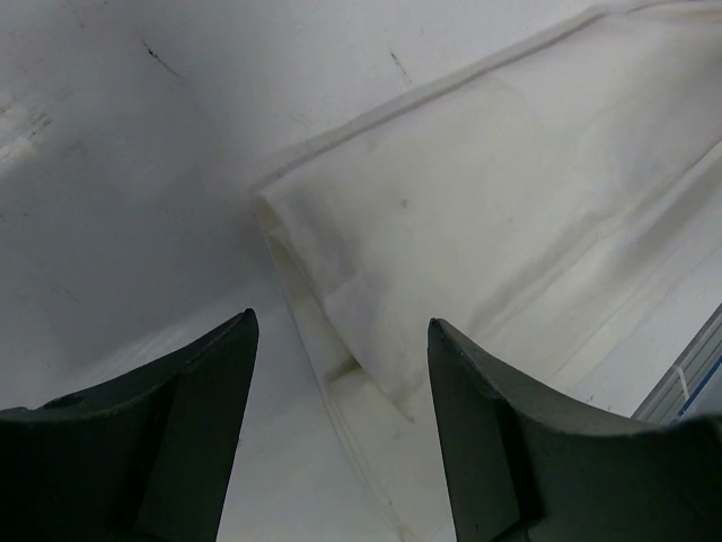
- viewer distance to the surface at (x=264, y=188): 0.159 metres.
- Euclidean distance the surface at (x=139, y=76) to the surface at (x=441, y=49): 0.115 metres.
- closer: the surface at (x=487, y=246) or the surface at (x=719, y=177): The surface at (x=487, y=246).
